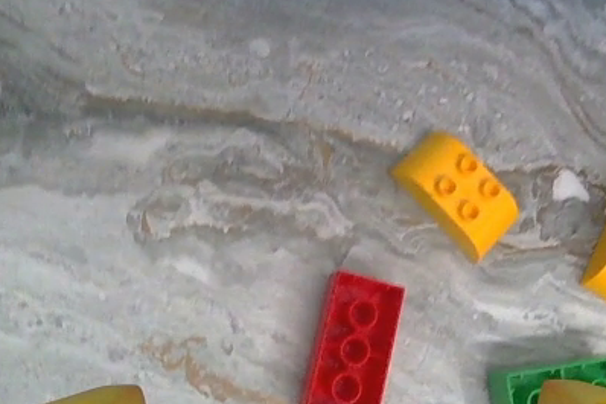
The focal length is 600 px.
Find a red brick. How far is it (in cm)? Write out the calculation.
Location: (354, 348)
Edge pixels: (315, 343), (390, 359)
Size in pixels = √((390 − 315)² + (359 − 343)²) = 77 px
Actual size ≈ 3.4 cm
Depth = focal length × actual size ÷ size in pixels = 600 × 3.4 ÷ 77 = 26.5 cm
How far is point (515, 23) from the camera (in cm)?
33.7
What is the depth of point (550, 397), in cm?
8.8
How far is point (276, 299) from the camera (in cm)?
27.8
